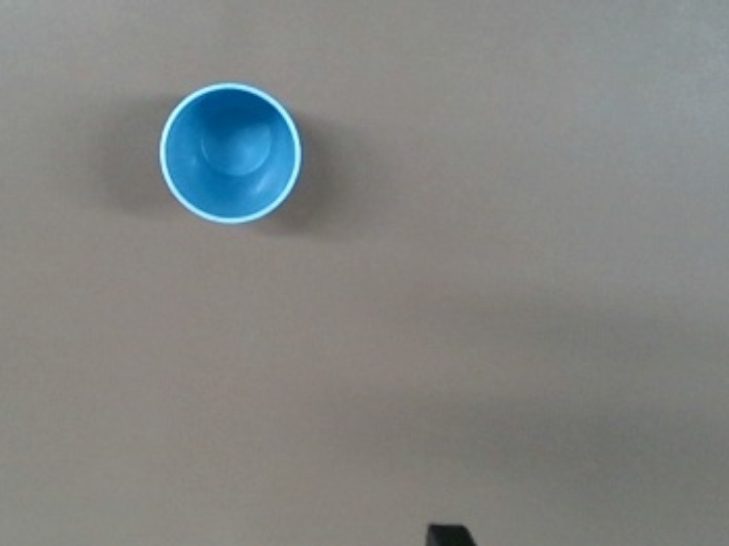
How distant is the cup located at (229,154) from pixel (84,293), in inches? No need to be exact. 6 in
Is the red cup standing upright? The cup is standing upright, but it's blue rather than red.
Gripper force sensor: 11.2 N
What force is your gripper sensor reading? My gripper force sensor reads 11.2 N.
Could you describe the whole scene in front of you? I'm looking down at a plain, grey-brown surface that is mostly bare. An empty blue cup with a lighter rim stands towards the upper left, casting soft shadows on both sides. A small black shape, probably part of my gripper, shows at the bottom edge.
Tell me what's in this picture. A round blue cup with a pale rim is seen from above on a plain grey-brown surface, with a small dark object poking in at the bottom edge.
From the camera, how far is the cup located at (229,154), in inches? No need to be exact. 21 in
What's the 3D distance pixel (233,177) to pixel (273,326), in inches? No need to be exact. 4 in
